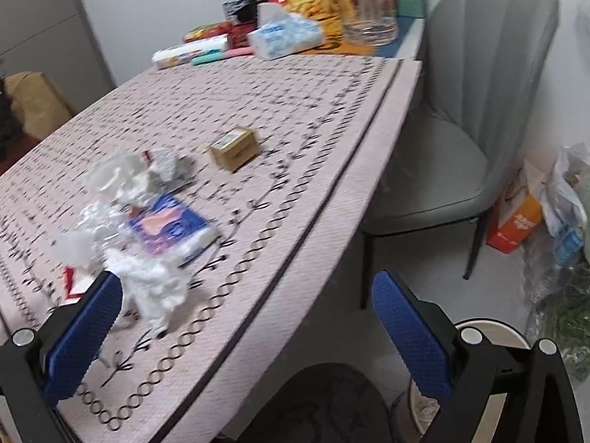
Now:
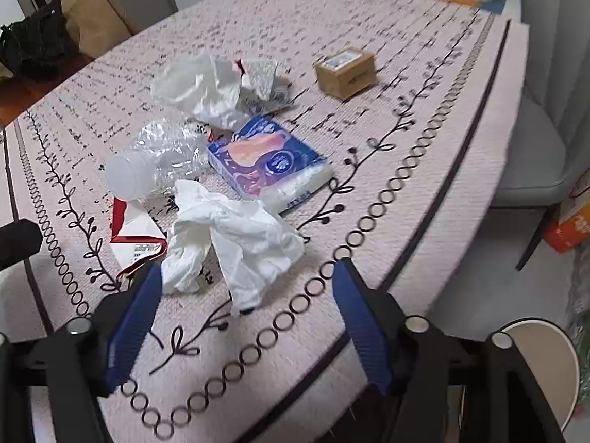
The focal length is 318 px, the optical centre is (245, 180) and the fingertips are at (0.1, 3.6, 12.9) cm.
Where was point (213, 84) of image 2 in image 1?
[128, 174]
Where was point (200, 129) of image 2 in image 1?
[123, 209]
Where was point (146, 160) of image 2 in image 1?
[86, 236]
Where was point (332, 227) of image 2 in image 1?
[217, 272]
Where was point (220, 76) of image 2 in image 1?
[133, 167]
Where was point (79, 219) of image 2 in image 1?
[41, 284]
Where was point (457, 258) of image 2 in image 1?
[322, 282]
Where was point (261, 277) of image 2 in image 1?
[164, 309]
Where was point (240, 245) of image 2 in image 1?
[146, 288]
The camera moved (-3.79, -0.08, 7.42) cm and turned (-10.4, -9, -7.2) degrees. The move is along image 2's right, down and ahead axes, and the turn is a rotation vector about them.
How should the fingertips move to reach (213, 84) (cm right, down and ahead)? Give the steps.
Match in image 1: (128, 174)
Lens distortion: too large to triangulate
Depth ≈ 22.4 cm
Right of the camera ≈ -2.4 cm
Down from the camera ≈ -7.0 cm
Offset = (right, down, depth) - fingertips = (-2.4, -7.0, 22.4) - (0.1, 3.6, 12.9) = (-2.5, -10.6, 9.5) cm
Would the fingertips close on that exact spot? no
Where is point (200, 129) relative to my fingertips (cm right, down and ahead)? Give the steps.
Match in image 1: (123, 209)
Lens distortion: too large to triangulate
Depth ≈ 23.3 cm
Right of the camera = (x - centre x) · depth / focal length = (200 - 245) · 23.3 / 318 = -3.3 cm
Down from the camera = (y - centre y) · depth / focal length = (129 - 180) · 23.3 / 318 = -3.7 cm
Offset = (right, down, depth) - fingertips = (-3.3, -3.7, 23.3) - (0.1, 3.6, 12.9) = (-3.4, -7.3, 10.4) cm
Would the fingertips close on that exact spot? no
